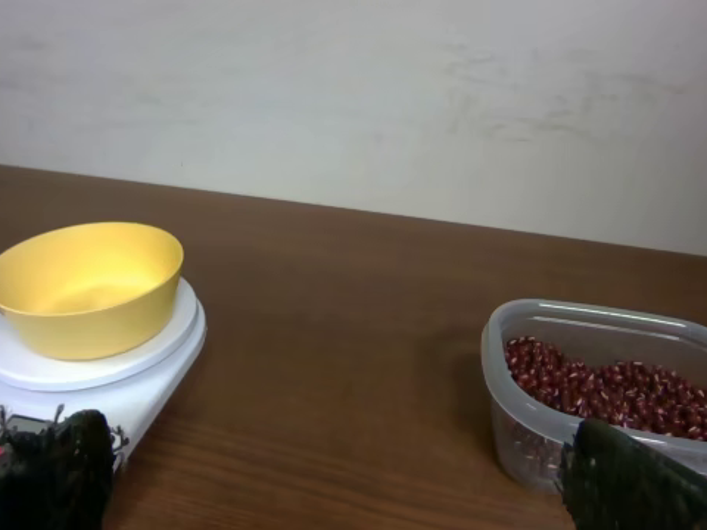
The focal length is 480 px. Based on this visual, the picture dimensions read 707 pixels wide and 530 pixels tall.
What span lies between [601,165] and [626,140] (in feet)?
0.118

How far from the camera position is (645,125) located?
0.530 metres

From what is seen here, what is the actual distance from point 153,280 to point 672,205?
57.1 cm

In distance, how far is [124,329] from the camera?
0.943 ft

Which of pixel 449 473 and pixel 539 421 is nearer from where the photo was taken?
pixel 539 421

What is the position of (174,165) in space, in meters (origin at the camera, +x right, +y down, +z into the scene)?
(-0.246, -0.137, 0.652)

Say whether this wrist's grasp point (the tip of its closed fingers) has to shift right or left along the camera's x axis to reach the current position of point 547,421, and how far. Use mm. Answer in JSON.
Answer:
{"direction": "right", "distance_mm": 98}

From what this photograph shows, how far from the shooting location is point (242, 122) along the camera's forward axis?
0.607 m

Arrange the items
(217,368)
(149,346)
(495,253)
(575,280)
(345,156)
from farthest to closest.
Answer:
(345,156), (495,253), (575,280), (217,368), (149,346)

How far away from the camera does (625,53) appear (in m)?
0.501

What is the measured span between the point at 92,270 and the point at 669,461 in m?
0.381

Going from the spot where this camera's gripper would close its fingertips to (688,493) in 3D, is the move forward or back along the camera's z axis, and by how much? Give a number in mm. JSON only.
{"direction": "back", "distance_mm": 29}

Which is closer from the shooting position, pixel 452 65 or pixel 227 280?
pixel 227 280

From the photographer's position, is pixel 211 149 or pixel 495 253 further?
pixel 211 149

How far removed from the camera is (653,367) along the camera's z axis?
1.047 feet

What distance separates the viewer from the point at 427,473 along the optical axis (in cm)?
28.9

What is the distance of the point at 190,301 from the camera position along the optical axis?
0.363 meters

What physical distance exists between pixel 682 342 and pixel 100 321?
1.190 ft

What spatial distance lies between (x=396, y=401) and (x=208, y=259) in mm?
260

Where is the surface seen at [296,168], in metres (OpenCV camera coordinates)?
(-0.074, -0.126, 0.624)

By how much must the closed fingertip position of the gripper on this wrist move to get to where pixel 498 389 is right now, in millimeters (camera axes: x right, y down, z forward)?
(79, 32, 161)

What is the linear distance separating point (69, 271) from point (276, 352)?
0.545 feet

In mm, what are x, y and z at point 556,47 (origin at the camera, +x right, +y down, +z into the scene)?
(215, -231, 509)

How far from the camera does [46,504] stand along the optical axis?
75 millimetres

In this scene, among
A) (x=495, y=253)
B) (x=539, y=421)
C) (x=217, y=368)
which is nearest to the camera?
(x=539, y=421)

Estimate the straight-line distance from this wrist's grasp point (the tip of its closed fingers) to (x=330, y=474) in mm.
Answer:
209

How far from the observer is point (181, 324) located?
1.107ft
